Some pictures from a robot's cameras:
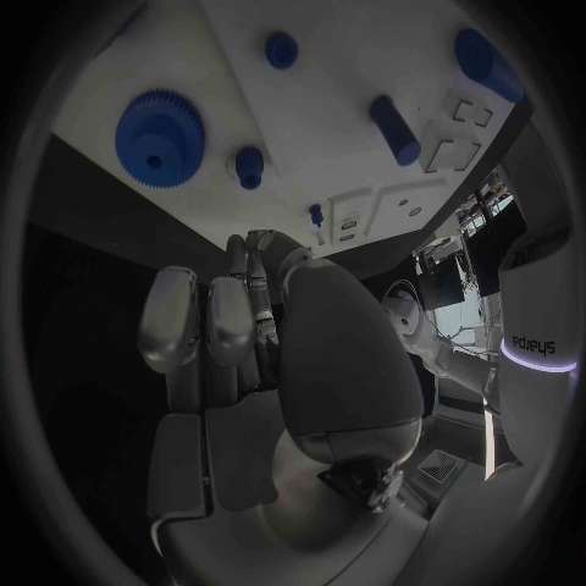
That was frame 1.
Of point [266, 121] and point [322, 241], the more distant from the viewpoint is point [322, 241].
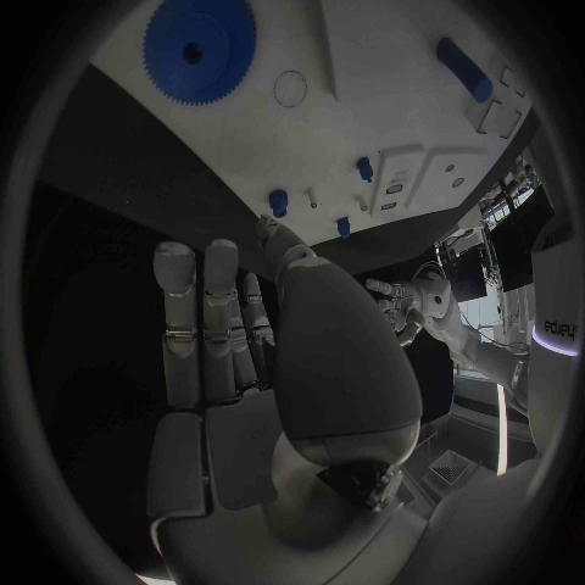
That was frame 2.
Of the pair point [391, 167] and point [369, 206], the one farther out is point [369, 206].
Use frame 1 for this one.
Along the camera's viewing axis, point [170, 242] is 17.6 centimetres out.
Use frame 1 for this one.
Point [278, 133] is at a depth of 8.5 centimetres.
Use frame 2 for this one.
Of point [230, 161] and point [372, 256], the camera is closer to point [230, 161].
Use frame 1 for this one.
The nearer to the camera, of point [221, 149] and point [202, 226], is point [221, 149].
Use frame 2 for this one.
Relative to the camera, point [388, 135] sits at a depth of 11.1 centimetres.
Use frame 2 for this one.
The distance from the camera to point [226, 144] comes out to 10.6 centimetres.
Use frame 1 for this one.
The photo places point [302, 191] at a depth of 15.7 centimetres.
